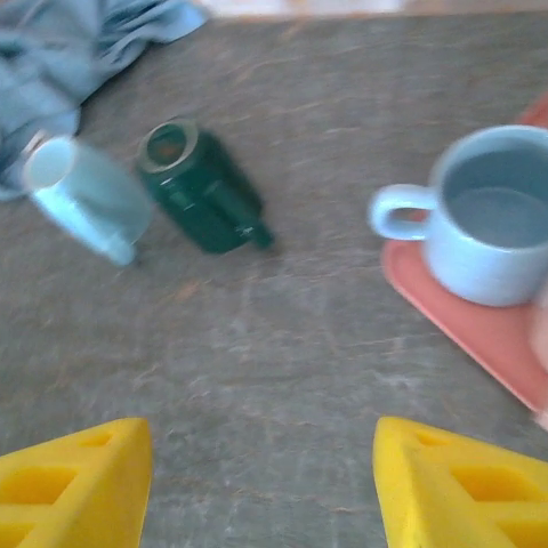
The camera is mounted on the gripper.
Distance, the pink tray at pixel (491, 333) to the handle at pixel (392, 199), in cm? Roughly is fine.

12

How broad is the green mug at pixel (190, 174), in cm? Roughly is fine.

7

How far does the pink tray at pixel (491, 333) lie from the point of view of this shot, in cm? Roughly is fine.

32

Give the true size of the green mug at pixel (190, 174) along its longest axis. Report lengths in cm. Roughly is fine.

13

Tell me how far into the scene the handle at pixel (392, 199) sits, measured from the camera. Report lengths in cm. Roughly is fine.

30

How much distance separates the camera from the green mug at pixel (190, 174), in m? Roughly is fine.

0.33

